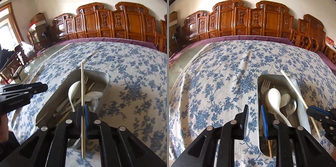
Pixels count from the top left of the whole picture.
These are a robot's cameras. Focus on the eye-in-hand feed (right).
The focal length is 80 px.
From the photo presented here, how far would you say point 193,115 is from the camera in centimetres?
18.2

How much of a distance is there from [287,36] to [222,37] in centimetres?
100.9

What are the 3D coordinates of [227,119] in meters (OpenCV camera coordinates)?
(-0.068, 0.096, 0.190)

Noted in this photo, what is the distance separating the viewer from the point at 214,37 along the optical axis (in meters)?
1.05

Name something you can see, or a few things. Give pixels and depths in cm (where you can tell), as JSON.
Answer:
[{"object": "metal tray", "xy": [302, 110], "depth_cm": 16.9}, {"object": "metal spoon", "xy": [291, 106], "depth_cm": 19.4}, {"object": "pale wooden chopstick", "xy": [293, 87]}, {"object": "white ladle", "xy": [274, 97], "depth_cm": 17.8}, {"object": "pale fork", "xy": [265, 84], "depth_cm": 24.6}, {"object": "blue floral tablecloth", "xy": [224, 79], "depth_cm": 28.2}]

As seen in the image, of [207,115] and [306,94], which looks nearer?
[207,115]

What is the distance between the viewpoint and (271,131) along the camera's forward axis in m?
0.07

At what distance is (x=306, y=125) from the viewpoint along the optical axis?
13.6 cm

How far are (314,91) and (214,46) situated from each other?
67.9 cm

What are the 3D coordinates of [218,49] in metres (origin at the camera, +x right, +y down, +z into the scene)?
(-0.227, -0.226, 0.455)

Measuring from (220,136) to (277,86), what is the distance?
0.770 feet

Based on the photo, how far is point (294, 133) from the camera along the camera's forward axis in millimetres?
61

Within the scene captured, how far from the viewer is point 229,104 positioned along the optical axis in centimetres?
22.0

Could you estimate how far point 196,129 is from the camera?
15.7 centimetres

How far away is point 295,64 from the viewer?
1.224ft

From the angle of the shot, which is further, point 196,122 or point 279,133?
point 196,122

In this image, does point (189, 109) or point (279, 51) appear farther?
point (279, 51)

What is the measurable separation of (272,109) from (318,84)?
305 millimetres
